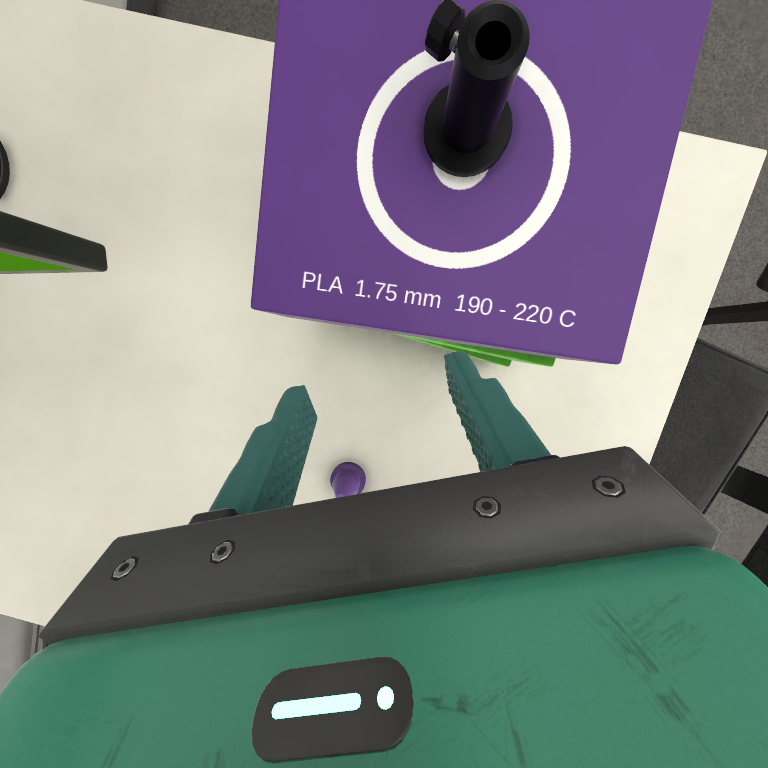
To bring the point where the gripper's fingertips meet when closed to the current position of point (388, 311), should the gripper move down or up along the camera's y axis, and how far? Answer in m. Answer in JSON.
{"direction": "up", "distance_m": 0.042}

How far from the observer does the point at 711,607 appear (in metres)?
0.037

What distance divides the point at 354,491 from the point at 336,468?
39 mm

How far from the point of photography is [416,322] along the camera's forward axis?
17.8 centimetres

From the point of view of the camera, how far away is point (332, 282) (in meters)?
0.178

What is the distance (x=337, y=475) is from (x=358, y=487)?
0.095 ft

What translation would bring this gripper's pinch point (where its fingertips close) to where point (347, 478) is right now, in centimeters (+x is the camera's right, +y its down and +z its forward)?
(-4.0, 10.9, 22.0)

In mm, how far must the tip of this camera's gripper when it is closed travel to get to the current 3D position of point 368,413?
241

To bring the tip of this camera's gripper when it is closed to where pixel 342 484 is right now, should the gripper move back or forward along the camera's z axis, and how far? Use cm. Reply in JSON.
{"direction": "forward", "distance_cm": 21.1}

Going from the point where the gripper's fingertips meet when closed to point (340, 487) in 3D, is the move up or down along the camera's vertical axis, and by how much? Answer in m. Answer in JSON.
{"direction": "down", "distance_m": 0.115}

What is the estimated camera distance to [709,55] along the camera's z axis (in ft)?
3.162

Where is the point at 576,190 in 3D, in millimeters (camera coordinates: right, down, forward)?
(99, -100, 164)

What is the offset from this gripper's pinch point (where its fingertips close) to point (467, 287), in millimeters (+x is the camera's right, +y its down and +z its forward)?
(49, -54, 21)

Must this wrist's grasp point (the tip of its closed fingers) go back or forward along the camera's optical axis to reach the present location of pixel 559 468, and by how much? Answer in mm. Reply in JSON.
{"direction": "back", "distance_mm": 92}

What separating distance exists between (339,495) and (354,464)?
52 millimetres

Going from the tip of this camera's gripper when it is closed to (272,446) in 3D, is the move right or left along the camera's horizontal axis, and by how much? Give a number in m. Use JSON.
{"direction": "left", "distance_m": 0.036}

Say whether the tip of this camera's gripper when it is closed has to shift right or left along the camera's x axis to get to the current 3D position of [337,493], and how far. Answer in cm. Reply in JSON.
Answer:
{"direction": "left", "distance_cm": 4.9}

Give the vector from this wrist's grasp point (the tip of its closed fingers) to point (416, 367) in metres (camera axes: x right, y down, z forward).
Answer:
(0.042, -0.021, 0.228)

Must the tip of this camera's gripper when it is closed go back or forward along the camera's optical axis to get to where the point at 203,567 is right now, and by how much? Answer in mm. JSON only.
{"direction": "back", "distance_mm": 94}

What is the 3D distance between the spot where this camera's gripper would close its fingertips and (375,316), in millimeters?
47
